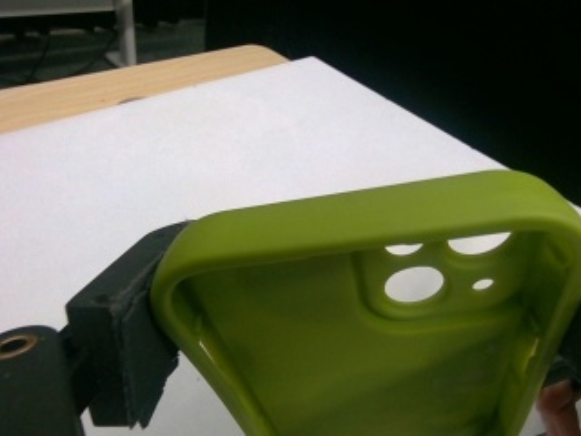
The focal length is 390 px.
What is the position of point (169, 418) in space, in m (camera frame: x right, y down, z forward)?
(-0.057, 0.095, 0.192)

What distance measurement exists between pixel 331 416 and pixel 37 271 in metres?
0.204

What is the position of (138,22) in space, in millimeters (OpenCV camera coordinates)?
(-792, -1029, 2134)

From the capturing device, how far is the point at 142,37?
2094 millimetres

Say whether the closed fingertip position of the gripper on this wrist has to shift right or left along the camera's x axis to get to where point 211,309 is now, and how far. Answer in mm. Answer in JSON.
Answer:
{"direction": "left", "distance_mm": 37}

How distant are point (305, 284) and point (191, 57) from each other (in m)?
0.511

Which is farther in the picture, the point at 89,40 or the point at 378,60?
the point at 89,40

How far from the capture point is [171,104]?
39.1 centimetres

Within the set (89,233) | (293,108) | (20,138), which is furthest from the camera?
(293,108)

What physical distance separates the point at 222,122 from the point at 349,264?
335 millimetres

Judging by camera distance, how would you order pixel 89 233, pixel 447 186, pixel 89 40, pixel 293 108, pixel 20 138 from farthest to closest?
pixel 89 40 → pixel 293 108 → pixel 20 138 → pixel 89 233 → pixel 447 186

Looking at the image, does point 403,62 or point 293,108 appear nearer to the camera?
point 293,108

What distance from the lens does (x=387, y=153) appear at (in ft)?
1.329

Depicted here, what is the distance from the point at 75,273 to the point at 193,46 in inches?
85.21

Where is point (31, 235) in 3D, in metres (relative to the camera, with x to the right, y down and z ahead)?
(-0.157, 0.011, 0.252)

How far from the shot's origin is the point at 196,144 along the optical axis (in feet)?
1.155

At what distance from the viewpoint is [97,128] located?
342 mm

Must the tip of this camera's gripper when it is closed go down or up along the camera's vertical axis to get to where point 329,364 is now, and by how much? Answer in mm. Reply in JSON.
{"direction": "down", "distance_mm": 28}

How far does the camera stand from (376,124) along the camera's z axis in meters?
0.446

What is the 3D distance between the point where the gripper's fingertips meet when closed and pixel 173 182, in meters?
0.230

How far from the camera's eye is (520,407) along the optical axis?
88 millimetres

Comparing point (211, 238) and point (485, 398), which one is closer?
point (211, 238)

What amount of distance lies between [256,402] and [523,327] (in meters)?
0.065

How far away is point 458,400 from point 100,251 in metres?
0.225

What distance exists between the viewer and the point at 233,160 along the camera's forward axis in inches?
13.58

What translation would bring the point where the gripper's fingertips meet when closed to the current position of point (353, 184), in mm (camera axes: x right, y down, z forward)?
(37, -37, 244)

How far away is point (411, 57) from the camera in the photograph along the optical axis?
3.358 feet
